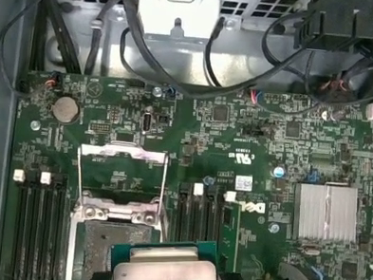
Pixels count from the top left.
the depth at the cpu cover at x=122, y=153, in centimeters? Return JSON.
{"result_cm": 29.4}
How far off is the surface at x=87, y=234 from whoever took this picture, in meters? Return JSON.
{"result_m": 0.284}
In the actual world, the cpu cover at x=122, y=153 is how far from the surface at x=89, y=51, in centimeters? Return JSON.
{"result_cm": 9.4}
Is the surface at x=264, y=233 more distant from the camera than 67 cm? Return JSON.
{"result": false}
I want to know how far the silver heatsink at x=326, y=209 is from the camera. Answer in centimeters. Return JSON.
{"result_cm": 29.7}
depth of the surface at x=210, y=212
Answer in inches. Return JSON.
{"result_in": 11.5}
